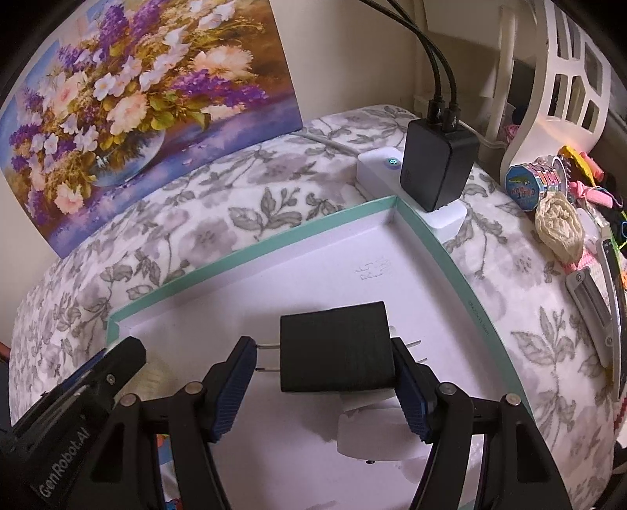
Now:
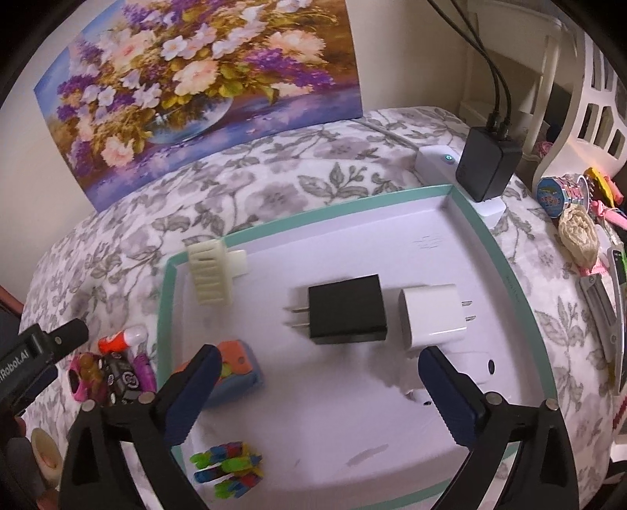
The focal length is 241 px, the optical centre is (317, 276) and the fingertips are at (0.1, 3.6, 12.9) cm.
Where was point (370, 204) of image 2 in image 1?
[303, 233]
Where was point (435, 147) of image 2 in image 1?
[378, 151]
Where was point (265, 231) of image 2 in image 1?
[194, 279]
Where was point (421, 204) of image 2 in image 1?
[362, 224]
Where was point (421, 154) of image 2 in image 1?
[360, 162]
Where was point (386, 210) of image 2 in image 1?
[322, 236]
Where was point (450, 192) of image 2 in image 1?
[394, 204]
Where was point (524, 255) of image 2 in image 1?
[495, 265]
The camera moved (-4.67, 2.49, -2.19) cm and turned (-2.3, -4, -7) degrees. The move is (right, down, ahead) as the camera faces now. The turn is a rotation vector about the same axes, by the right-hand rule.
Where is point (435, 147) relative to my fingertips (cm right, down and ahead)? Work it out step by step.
Same point in image 1: (378, 151)
Lens distortion: too large to triangulate
Depth ≈ 23.0 cm
Right of the camera ≈ 13.9 cm
Down from the camera ≈ -15.2 cm
From the fingertips = (right, down, depth) − fingertips = (13.9, -15.2, 23.0) − (0.1, 3.6, 12.9) = (13.8, -18.8, 10.1) cm
Between the fingers? no
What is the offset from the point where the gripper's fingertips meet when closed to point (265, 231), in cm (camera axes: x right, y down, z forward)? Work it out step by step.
Same point in image 1: (194, 279)
Lens distortion: too large to triangulate
Depth ≈ 21.0 cm
Right of the camera = (x − centre x) × depth / focal length = (265 − 317) × 21.0 / 241 = -4.5 cm
Down from the camera = (y − centre y) × depth / focal length = (231 − 276) × 21.0 / 241 = -3.9 cm
From the fingertips = (right, down, depth) − fingertips = (-4.5, -3.9, 21.0) − (0.1, 3.6, 12.9) = (-4.6, -7.5, 8.1) cm
Between the fingers? no
